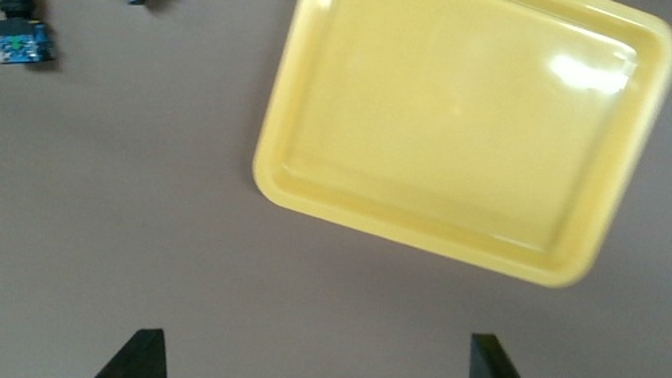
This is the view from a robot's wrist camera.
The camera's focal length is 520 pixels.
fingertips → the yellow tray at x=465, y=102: 366 mm.
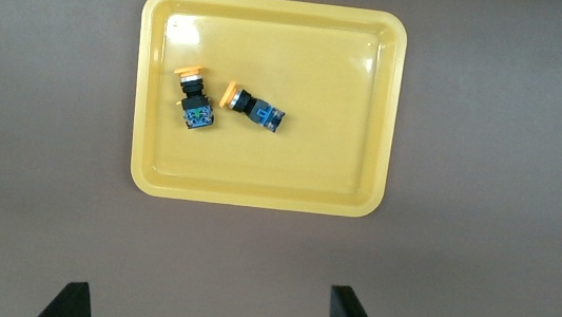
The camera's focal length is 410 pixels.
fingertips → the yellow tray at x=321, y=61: 434 mm.
